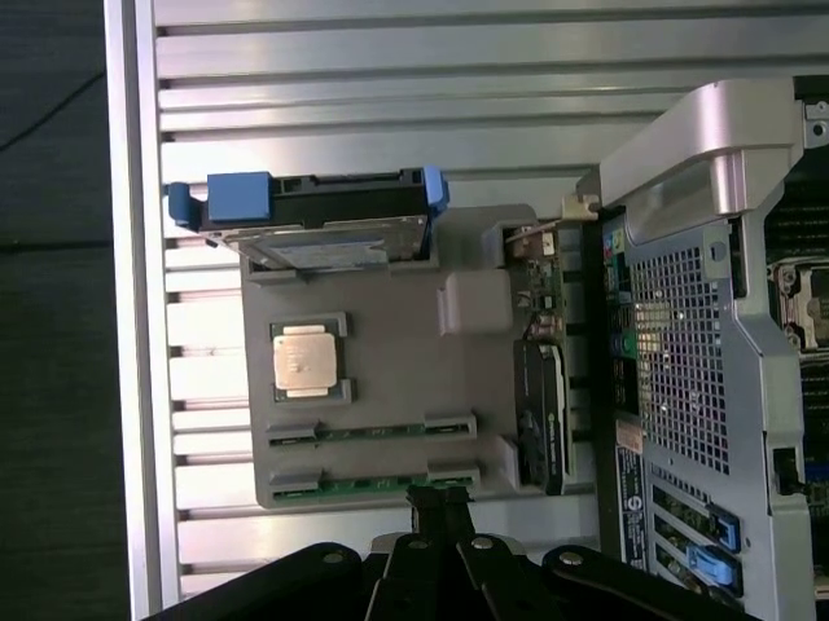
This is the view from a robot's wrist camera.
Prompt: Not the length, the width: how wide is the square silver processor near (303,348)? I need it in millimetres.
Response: Approx. 43 mm.

